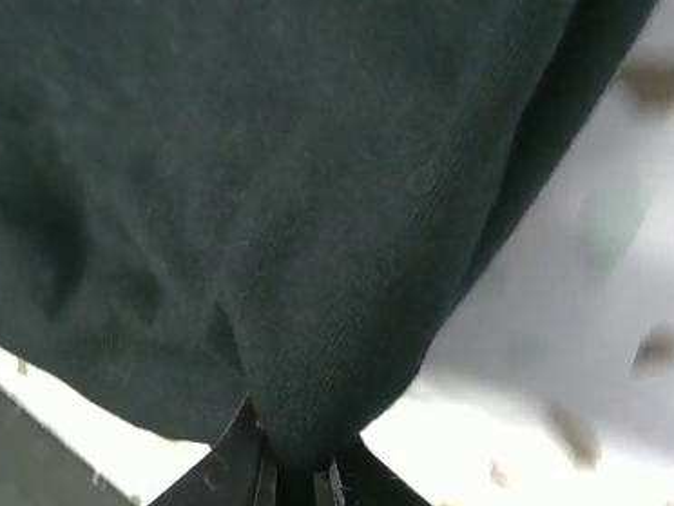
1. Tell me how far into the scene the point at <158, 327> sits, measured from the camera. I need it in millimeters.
185 millimeters
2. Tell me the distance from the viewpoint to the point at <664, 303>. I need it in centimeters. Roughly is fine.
15 centimeters
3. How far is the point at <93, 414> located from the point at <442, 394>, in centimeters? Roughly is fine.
19 centimeters
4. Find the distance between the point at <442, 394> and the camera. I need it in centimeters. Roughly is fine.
19 centimeters
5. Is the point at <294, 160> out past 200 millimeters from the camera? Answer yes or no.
No
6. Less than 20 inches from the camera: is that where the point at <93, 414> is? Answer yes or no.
Yes
